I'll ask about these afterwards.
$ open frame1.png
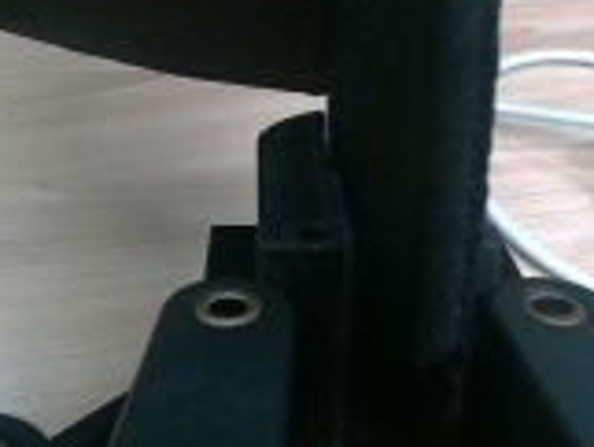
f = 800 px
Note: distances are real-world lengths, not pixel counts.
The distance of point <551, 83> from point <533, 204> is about 77 millimetres.
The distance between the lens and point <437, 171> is 66 millimetres.
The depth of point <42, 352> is 237 millimetres.
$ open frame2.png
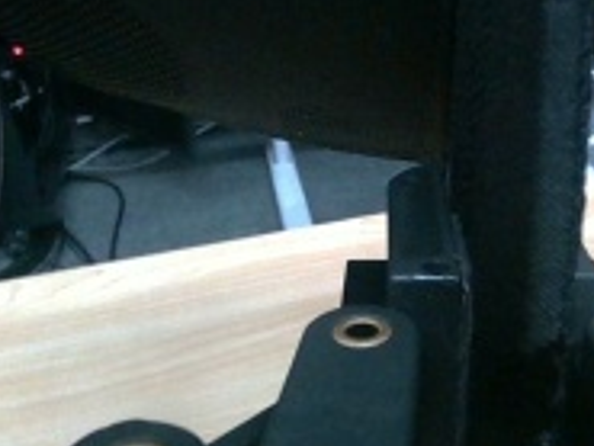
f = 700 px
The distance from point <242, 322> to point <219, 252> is 86 millimetres.
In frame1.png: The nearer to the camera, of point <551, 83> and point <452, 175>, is point <452, 175>.
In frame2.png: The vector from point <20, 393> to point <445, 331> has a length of 409 millimetres.
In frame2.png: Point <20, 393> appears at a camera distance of 439 millimetres.
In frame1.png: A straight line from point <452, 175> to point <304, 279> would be 23 millimetres long.
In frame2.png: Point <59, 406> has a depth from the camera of 427 millimetres.
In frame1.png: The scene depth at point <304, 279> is 83 millimetres.
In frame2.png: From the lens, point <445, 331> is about 80 millimetres away.
